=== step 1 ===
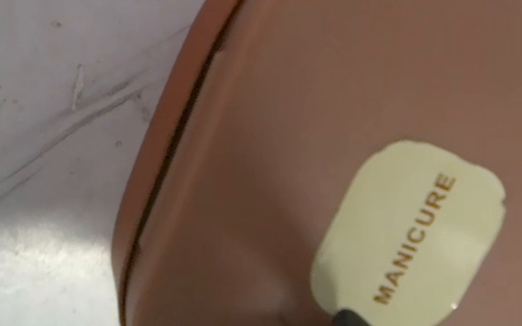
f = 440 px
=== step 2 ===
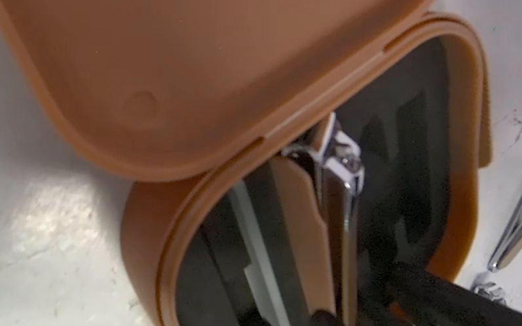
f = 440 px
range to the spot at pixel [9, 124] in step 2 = 7.7 centimetres.
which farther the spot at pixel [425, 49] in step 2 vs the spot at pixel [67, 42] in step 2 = The spot at pixel [425, 49] in step 2.
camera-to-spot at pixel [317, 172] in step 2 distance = 11.0 centimetres.
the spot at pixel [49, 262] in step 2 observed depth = 9.7 centimetres.
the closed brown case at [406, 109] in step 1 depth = 9.8 centimetres.
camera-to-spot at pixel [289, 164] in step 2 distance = 10.4 centimetres.
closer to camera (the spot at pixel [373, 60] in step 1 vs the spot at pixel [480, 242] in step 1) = The spot at pixel [373, 60] in step 1.
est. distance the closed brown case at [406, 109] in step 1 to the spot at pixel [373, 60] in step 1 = 1.3 centimetres.
